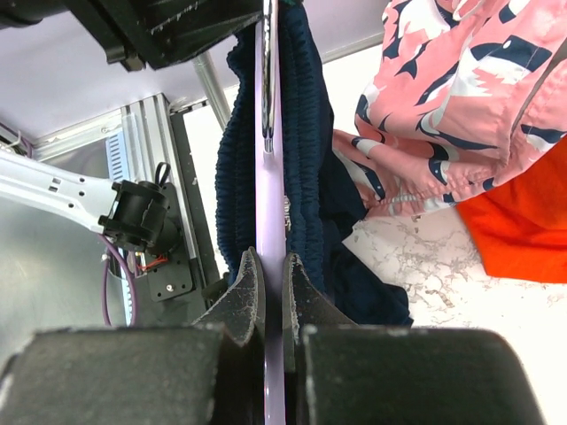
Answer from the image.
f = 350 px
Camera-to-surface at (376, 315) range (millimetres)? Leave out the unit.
456
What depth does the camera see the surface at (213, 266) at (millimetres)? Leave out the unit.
549
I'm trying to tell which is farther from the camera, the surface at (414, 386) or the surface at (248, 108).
surface at (248, 108)
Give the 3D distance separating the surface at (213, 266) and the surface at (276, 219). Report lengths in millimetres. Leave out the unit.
433
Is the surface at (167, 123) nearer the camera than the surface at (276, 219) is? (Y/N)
N
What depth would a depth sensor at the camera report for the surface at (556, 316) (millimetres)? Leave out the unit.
446
